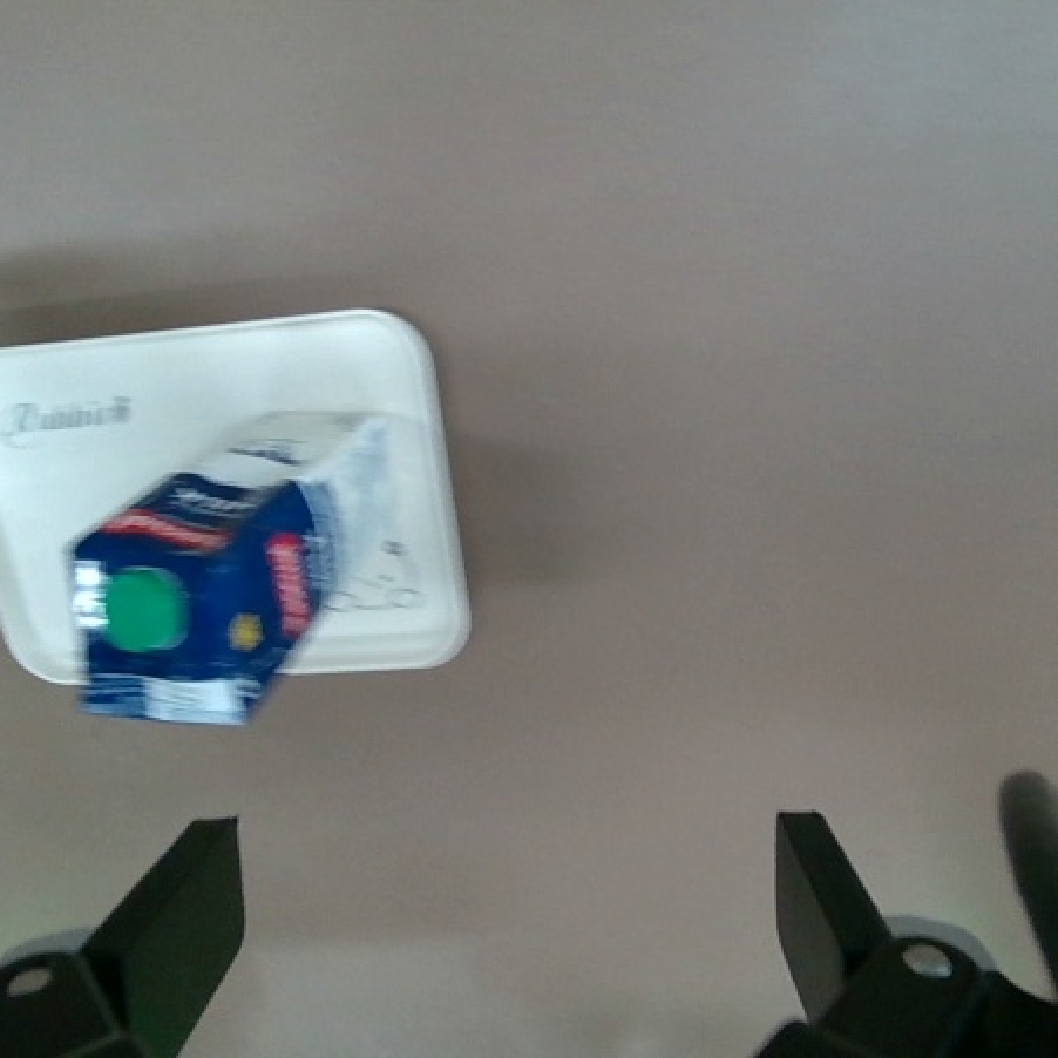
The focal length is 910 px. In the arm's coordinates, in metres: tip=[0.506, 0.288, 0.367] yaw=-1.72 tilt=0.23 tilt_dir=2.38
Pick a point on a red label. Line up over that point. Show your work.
Red label: pixel (285, 547)
Where the gripper would land: (626, 410)
Error right in the picture ≈ -0.142 m
Error up in the picture ≈ -0.031 m
Picture right, in the arm's axes = (cos(yaw), sin(yaw)) = (cos(-1.72), sin(-1.72)) = (-0.149, -0.989)
Picture up, in the arm's axes = (-sin(yaw), cos(yaw)) = (0.989, -0.149)
Move = error right × picture right + error up × picture up = -0.142 × (-0.149, -0.989) + (-0.031) × (0.989, -0.149) = (-0.010, 0.145) m
Target = tip + move = (0.506, 0.288) + (-0.010, 0.145) = (0.496, 0.433) m
Length of the move = √((-0.010)² + 0.145²) = 0.145 m
Lined up before moving (within 0.02 m)? 0.145 ≥ 0.02, so no
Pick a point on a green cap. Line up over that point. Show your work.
Green cap: pixel (144, 599)
Where the gripper would land: (626, 410)
Error right in the picture ≈ -0.174 m
Error up in the picture ≈ -0.032 m
Picture right, in the arm's axes = (cos(yaw), sin(yaw)) = (cos(-1.72), sin(-1.72)) = (-0.149, -0.989)
Picture up, in the arm's axes = (-sin(yaw), cos(yaw)) = (0.989, -0.149)
Move = error right × picture right + error up × picture up = -0.174 × (-0.149, -0.989) + (-0.032) × (0.989, -0.149) = (-0.006, 0.177) m
Target = tip + move = (0.506, 0.288) + (-0.006, 0.177) = (0.500, 0.465) m
Length of the move = √((-0.006)² + 0.177²) = 0.177 m
Lined up before moving (within 0.02 m)? 0.177 ≥ 0.02, so no
